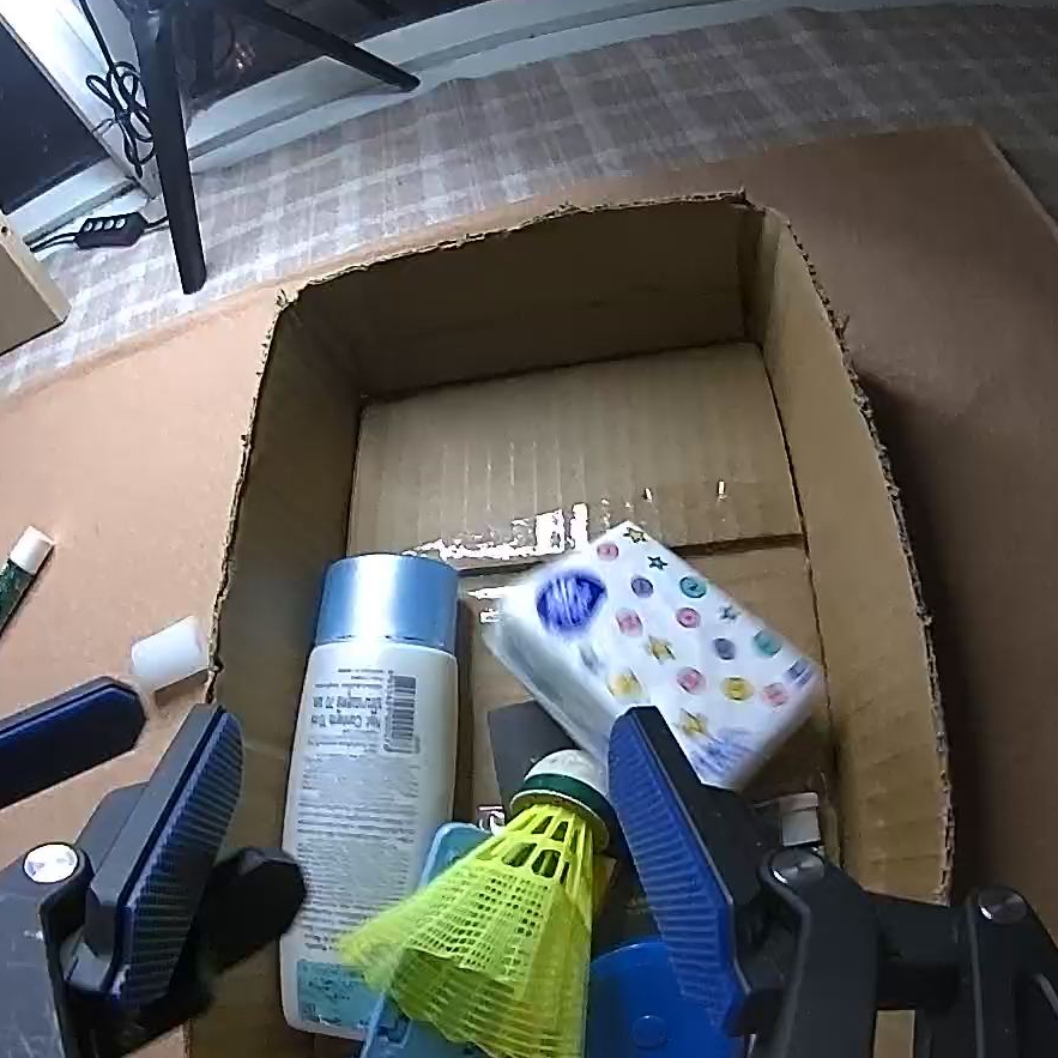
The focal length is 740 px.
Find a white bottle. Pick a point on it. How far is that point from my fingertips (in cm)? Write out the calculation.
Where the fingertips would meet: at (426, 729), depth ~ 12.9 cm
White bottle: at (374, 748), depth ~ 19.5 cm
Forward = object depth - fingertip depth = 19.5 - 12.9 = 6.6 cm
Right of the fingertips ~ -1.4 cm
Down from the fingertips ~ 2.4 cm
Straight-line distance = sqrt(forward**2 + right**2 + down**2) = sqrt(6.6**2 + (-1.4)**2 + 2.4**2) = 7.2 cm
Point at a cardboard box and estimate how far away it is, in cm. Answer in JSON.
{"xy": [475, 403], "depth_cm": 27.0}
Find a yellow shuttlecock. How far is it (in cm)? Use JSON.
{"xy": [488, 954], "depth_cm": 13.8}
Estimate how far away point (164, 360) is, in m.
0.362
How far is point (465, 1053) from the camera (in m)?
0.160
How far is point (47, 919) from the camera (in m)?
0.066
